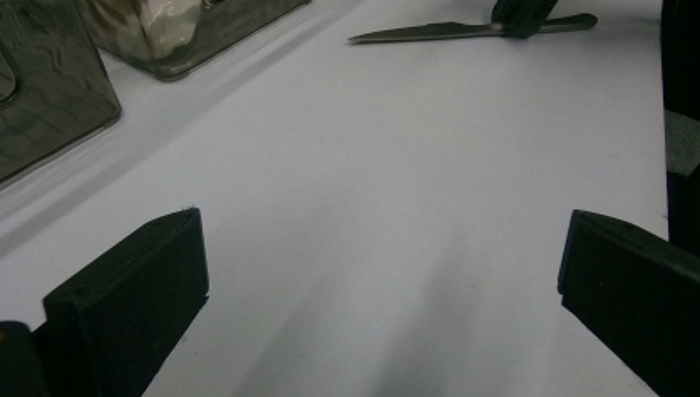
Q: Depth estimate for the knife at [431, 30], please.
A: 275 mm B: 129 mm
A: A
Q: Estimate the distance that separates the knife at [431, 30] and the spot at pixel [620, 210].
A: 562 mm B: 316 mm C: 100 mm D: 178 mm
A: D
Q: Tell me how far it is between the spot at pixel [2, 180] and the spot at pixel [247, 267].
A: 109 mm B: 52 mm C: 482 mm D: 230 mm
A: A
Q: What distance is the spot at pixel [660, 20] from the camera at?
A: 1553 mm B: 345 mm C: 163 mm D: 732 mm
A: B
